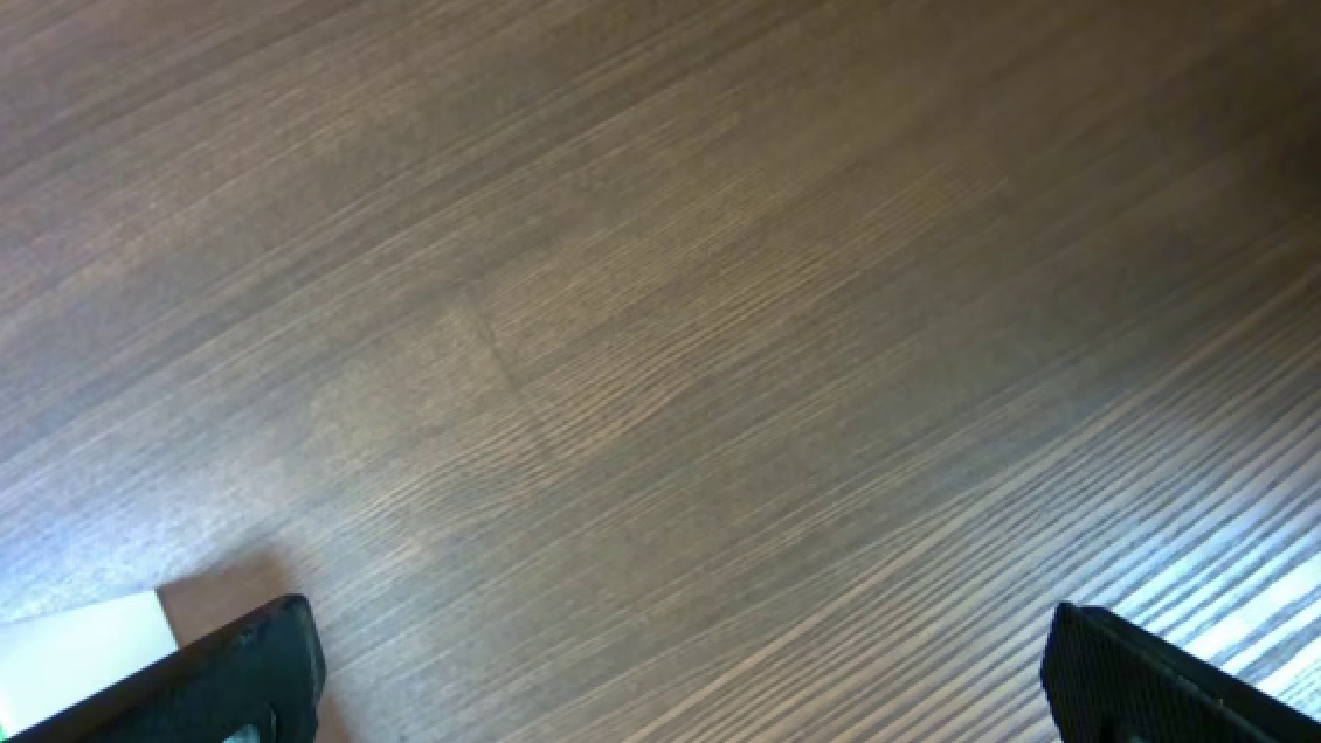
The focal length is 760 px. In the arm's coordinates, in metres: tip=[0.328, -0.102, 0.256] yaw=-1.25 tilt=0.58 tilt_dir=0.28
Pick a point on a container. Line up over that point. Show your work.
Container: pixel (66, 655)
Spot straight below the gripper: (688, 516)
Offset right in the picture ≈ -0.243 m
Offset up in the picture ≈ -0.052 m
Picture right, in the arm's axes = (cos(yaw), sin(yaw)) = (cos(-1.25), sin(-1.25)) = (0.315, -0.949)
Picture up, in the arm's axes = (-sin(yaw), cos(yaw)) = (0.949, 0.315)
Move = offset right × picture right + offset up × picture up = -0.243 × (0.315, -0.949) + (-0.052) × (0.949, 0.315) = (-0.126, 0.214) m
Target = tip + move = (0.328, -0.102) + (-0.126, 0.214) = (0.202, 0.112) m
Distance to move = √((-0.126)² + 0.214²) = 0.248 m
Lined up to begin with (within 0.02 m)? 0.248 ≥ 0.02, so no
